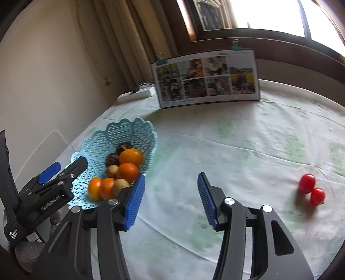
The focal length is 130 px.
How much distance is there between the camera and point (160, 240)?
13.7cm

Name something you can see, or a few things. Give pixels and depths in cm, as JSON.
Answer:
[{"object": "worktop", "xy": [237, 150], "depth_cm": 20.5}, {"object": "clipped photo board", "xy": [206, 78], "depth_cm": 31.4}]

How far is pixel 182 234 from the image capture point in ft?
0.45

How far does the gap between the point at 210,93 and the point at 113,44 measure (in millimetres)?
792

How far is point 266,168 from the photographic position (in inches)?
6.38

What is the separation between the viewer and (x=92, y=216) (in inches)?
2.44

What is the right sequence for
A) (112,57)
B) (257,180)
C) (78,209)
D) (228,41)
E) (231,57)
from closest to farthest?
(78,209), (257,180), (231,57), (228,41), (112,57)

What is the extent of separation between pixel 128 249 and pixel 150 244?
0.113 feet

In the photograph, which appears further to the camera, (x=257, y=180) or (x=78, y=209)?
(x=257, y=180)

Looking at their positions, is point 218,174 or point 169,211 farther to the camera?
point 218,174

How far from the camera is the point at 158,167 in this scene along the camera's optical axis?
0.23 metres

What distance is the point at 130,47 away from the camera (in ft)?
2.16

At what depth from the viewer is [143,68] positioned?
0.72 metres

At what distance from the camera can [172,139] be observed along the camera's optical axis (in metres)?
0.28

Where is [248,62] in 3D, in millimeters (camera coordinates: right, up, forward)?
(201, 208, 255)

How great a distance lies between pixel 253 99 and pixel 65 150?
681mm

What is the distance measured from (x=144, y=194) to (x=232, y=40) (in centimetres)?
76.8

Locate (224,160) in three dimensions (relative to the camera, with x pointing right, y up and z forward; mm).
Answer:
(84, -29, 200)
